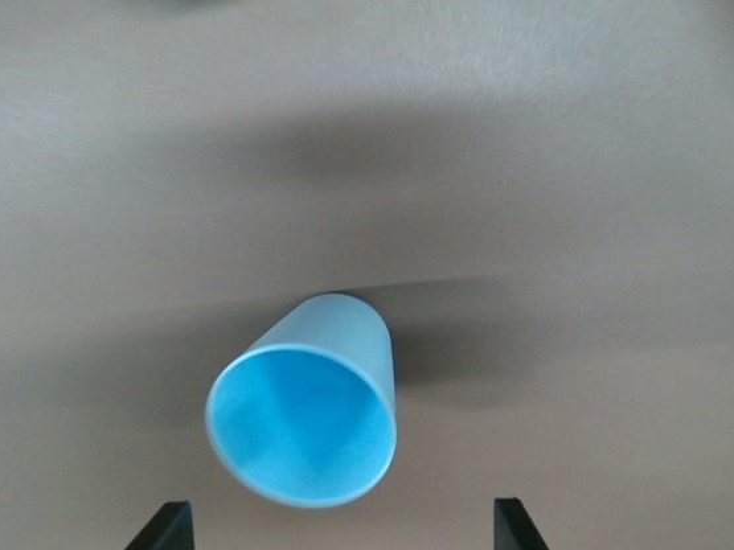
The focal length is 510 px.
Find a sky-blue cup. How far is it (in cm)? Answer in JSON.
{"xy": [300, 413], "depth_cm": 25.2}
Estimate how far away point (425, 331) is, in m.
0.27
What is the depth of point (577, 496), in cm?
29.8
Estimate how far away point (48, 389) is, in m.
0.31
